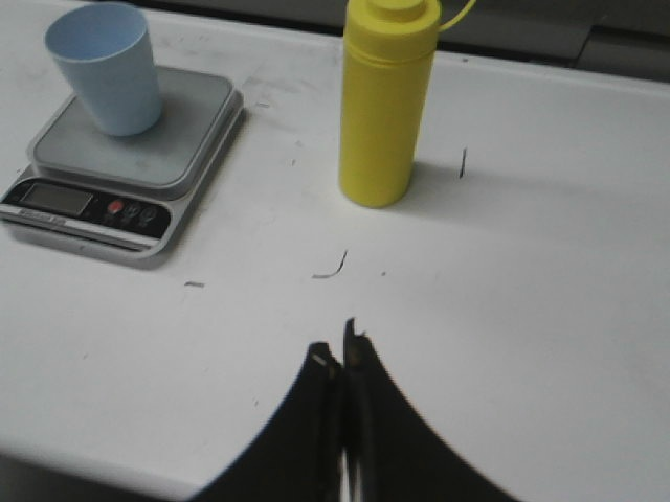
Seen from the camera, the spot at pixel column 408, row 451 lies at a depth of 71 mm.
distance from the spot at pixel column 400, row 336 to the spot at pixel column 107, row 463 is roughly 210 mm
The spot at pixel column 574, row 250 lies at roughly 430 mm from the camera.
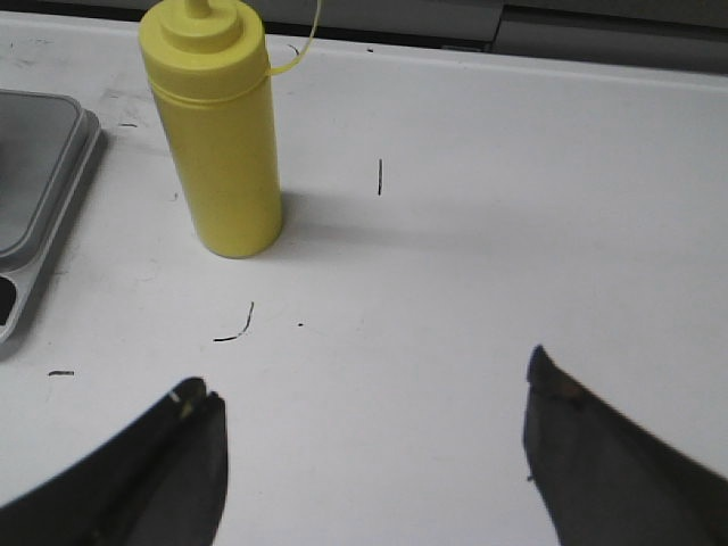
Seen from the camera, the spot at pixel column 230, row 300 lies at a depth of 383 mm.
distance from the spot at pixel column 146, row 425 to the spot at pixel column 689, row 170 is roughly 516 mm
The spot at pixel column 572, row 382 lies at roughly 104 mm from the camera.
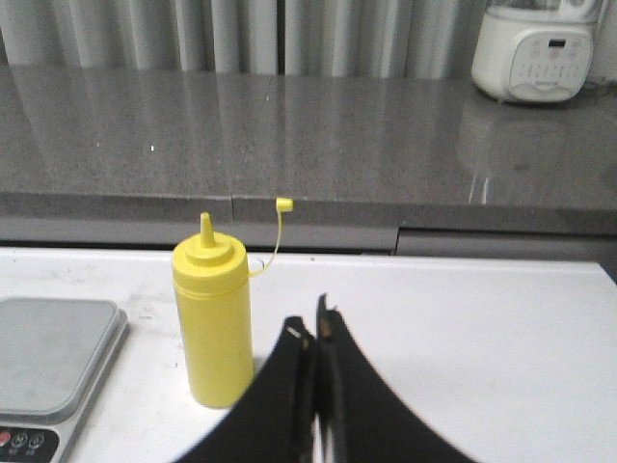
Seen from the camera, the spot at pixel column 559, row 347 lies at a depth of 536 mm.
distance from the spot at pixel column 454, row 15 to the spot at pixel column 84, row 348 is roughly 1017 mm
The spot at pixel column 84, row 348 lies at roughly 463 mm from the camera.
